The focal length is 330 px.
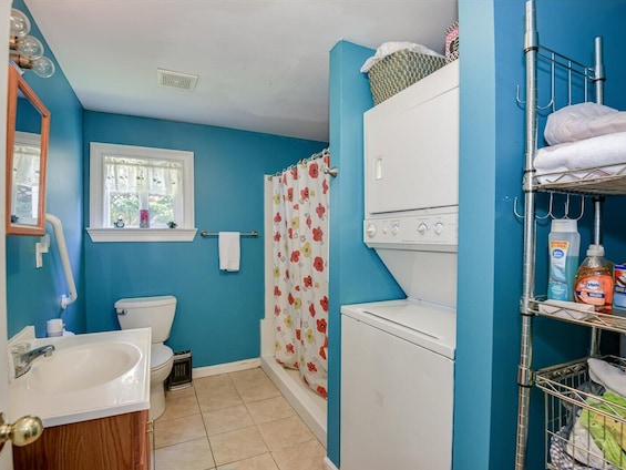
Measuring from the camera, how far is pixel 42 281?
162 cm

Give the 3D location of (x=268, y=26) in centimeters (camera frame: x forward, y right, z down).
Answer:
(158, -21, -99)

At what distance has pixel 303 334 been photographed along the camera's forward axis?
8.65 feet

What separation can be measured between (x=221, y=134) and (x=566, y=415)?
9.81 ft

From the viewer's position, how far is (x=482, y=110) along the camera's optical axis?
975mm

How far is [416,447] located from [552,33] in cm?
145

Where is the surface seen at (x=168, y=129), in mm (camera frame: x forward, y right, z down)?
(2874, -1241, -912)

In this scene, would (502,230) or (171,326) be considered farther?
(171,326)

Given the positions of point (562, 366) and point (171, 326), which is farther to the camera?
point (171, 326)

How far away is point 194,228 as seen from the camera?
2.93 meters

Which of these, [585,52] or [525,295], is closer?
[525,295]

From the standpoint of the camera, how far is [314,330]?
2.47 m

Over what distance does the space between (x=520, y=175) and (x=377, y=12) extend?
3.32ft

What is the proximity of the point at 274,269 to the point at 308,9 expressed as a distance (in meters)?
2.23

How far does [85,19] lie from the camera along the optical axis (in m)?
1.55

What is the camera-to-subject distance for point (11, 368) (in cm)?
108

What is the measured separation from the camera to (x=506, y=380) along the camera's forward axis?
0.97 m

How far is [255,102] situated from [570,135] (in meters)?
2.08

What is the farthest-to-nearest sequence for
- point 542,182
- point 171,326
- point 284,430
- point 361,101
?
point 171,326 → point 284,430 → point 361,101 → point 542,182

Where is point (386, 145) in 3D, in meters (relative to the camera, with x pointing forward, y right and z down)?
(1.54, 0.34, -0.41)

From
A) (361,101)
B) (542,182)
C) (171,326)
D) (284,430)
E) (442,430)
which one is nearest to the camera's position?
(542,182)

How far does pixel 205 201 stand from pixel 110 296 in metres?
1.08

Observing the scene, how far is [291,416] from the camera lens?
2383 millimetres
